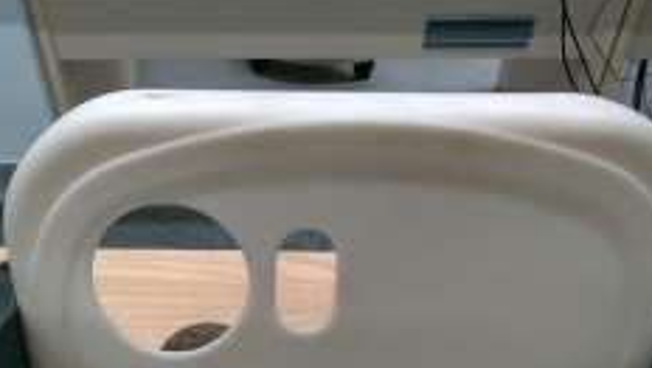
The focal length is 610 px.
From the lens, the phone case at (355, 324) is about 0.075 metres away.
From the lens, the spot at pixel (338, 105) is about 0.068 metres away.
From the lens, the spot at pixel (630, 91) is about 1.440 metres away.
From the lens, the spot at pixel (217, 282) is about 0.341 metres away.
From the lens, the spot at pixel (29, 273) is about 0.071 metres away.
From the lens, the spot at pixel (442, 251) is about 0.073 metres away.
